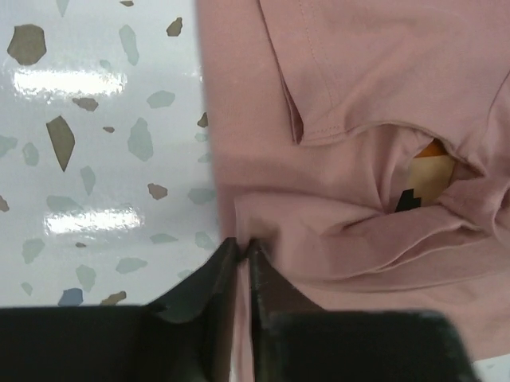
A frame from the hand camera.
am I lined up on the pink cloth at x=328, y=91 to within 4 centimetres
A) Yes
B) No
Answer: B
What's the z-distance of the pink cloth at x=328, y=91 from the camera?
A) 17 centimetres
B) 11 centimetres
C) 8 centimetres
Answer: A
